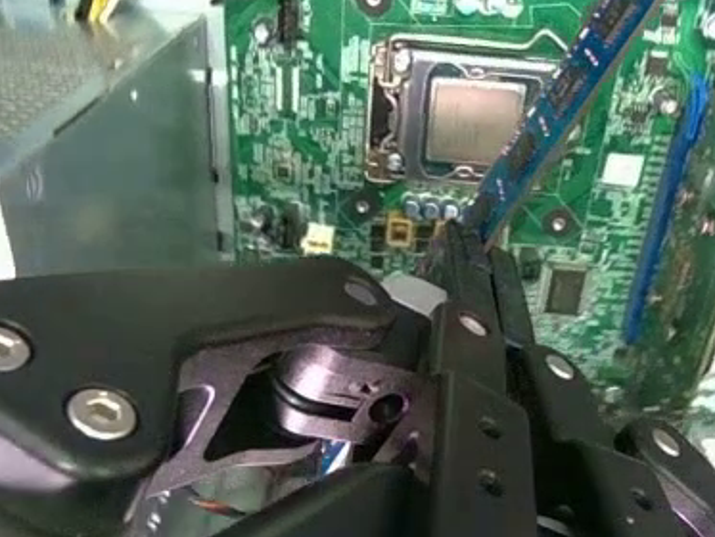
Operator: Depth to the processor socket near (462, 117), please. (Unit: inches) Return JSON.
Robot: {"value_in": 10.5}
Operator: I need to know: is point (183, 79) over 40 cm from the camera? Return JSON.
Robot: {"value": false}
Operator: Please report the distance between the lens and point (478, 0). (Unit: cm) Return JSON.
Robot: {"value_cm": 25.4}
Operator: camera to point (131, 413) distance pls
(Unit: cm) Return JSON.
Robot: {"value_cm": 7.6}
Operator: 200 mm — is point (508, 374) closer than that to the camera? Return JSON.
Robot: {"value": true}
